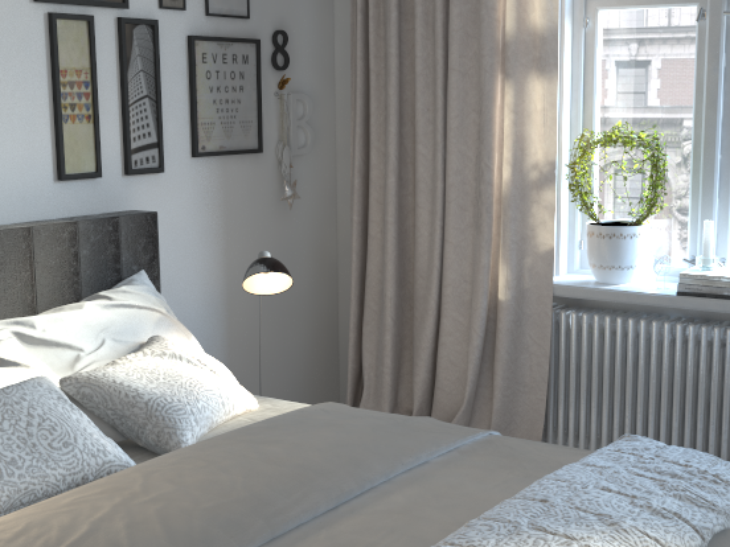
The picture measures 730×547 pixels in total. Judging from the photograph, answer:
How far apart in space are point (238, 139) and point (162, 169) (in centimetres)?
42

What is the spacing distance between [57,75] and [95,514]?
1.72 metres

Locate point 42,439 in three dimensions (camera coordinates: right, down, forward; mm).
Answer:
(-715, 370, 2631)

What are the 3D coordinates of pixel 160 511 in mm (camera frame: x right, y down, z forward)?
(-402, 471, 2317)

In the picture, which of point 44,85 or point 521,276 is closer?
point 44,85

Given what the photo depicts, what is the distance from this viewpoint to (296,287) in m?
4.68

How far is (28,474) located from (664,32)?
2682 mm

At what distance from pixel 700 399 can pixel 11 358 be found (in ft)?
7.28

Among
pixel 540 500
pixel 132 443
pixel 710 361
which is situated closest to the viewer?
pixel 540 500

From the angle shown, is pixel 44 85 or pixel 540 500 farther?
pixel 44 85

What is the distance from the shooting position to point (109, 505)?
2367mm

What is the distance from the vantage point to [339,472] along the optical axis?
2.59m

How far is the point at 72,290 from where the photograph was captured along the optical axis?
3.53 meters

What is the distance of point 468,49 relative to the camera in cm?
414

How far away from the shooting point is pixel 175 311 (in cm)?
413

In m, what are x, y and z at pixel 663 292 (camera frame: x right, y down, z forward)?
(1.01, 0.06, 3.93)

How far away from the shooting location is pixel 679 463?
260 centimetres

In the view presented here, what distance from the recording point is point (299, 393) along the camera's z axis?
4.75m

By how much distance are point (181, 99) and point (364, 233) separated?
34.1 inches

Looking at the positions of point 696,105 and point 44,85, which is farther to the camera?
point 696,105

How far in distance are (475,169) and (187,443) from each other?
5.65 feet

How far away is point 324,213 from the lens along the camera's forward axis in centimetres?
480

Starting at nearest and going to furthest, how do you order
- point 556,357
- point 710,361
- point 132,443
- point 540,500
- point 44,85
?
point 540,500, point 132,443, point 44,85, point 710,361, point 556,357
